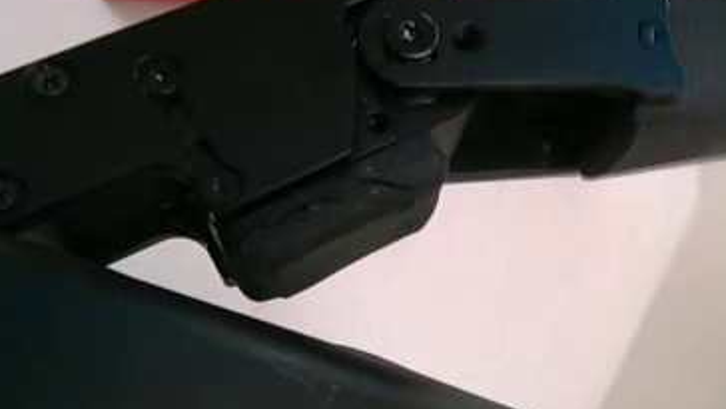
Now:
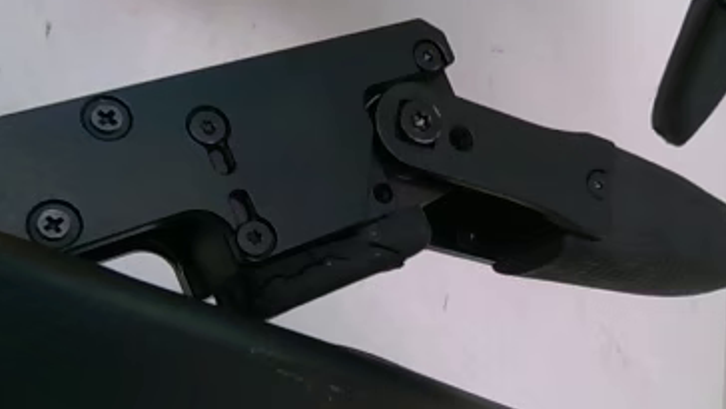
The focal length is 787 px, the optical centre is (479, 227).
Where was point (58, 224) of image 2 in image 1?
on the gripper
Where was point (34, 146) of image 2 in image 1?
on the gripper
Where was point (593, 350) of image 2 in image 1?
out of view
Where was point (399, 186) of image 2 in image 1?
on the gripper
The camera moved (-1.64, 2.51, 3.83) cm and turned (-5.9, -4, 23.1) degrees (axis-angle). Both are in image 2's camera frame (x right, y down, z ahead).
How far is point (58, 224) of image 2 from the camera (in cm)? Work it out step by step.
Same point in image 1: it moves with the camera, so can't triangulate
Estimated depth ≈ 7.0 cm
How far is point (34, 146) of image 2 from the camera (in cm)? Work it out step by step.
Same point in image 1: it moves with the camera, so can't triangulate
Estimated depth ≈ 7.0 cm
